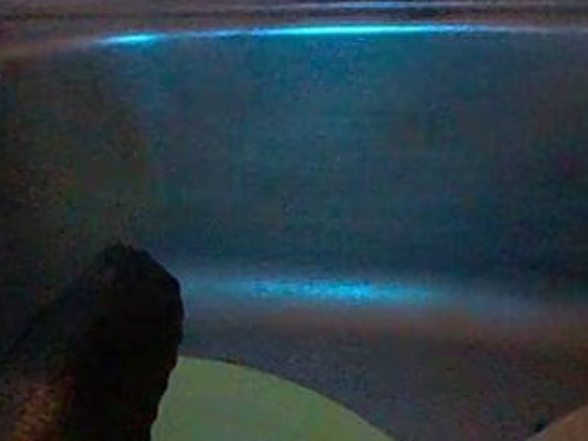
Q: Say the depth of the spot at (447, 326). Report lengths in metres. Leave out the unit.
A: 0.421
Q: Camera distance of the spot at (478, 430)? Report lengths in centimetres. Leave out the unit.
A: 36.4
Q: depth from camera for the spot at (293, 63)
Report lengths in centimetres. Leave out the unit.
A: 38.5
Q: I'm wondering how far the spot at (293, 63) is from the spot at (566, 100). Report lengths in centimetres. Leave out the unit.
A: 14.0
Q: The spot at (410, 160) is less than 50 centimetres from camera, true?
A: Yes.
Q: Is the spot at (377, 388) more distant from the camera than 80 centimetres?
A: No.
